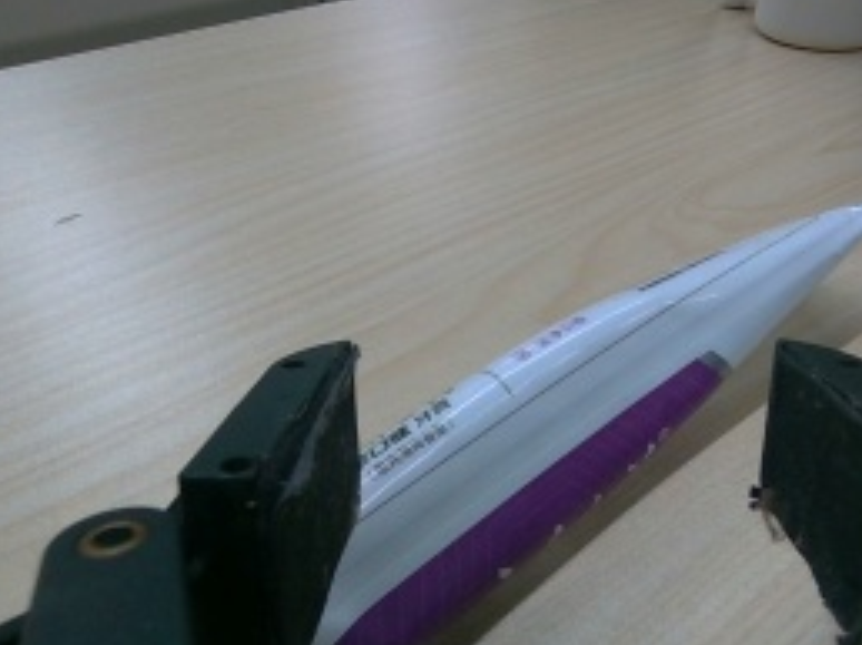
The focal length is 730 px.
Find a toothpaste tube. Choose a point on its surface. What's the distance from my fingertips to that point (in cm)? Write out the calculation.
Where the fingertips would meet: pixel (566, 385), depth ≈ 11.4 cm
Toothpaste tube: pixel (583, 422), depth ≈ 14.5 cm
Ahead = object depth - fingertip depth = 14.5 - 11.4 = 3.1 cm
Right of the fingertips ≈ 0.6 cm
Down from the fingertips ≈ 0.9 cm
Distance = √(ahead² + right² + down²) = √(3.1² + 0.6² + 0.9²) = 3.3 cm
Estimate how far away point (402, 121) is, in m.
0.315
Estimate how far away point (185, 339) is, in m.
0.202
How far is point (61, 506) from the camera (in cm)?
15.8
